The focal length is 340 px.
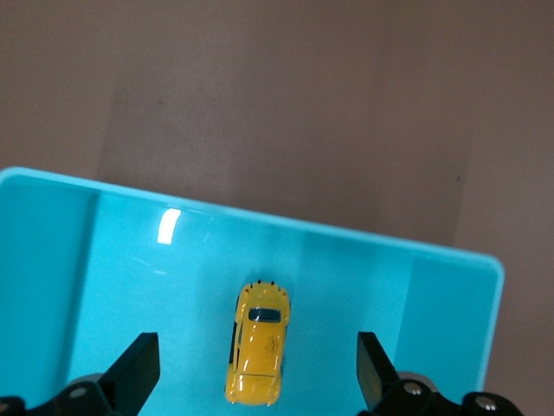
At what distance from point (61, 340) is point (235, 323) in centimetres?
14.5

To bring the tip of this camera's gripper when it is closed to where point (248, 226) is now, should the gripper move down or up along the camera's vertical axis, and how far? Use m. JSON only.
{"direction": "up", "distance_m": 0.049}

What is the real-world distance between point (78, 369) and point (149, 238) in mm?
127

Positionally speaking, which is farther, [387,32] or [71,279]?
[387,32]

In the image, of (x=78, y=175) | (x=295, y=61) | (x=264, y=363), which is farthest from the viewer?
(x=295, y=61)

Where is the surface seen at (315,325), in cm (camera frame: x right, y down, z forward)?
(3.3, 10.5, 30.9)

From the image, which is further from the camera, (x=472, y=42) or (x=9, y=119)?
(x=472, y=42)

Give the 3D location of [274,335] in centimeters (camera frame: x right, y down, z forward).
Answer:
(-0.4, 9.7, 26.1)

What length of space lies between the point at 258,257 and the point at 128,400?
18.5 centimetres

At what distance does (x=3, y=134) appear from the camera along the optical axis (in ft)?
0.897

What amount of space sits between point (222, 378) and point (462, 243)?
261 mm

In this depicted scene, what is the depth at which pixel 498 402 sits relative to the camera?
0.306ft

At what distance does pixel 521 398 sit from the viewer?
33.8 cm

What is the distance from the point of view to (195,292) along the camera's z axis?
0.295 metres

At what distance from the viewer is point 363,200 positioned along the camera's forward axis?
31.3cm

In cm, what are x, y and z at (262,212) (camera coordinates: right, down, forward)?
(-1.5, 0.1, 30.1)

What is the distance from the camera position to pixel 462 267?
25.2 centimetres

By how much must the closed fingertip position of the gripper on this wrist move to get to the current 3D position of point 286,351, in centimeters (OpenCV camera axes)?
(1.6, 6.6, 14.2)

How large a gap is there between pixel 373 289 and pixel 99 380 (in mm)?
251

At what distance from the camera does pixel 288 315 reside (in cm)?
27.5

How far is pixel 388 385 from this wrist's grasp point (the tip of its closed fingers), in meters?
0.070

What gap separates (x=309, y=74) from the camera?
0.999ft

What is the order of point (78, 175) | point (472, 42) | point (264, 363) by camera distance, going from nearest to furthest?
point (264, 363) < point (78, 175) < point (472, 42)

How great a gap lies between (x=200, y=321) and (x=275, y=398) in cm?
9.0

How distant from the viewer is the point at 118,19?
28.2 centimetres

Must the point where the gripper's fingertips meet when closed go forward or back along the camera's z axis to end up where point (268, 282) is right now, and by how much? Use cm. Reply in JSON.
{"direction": "forward", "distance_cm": 11.7}

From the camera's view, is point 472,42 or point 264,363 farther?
point 472,42
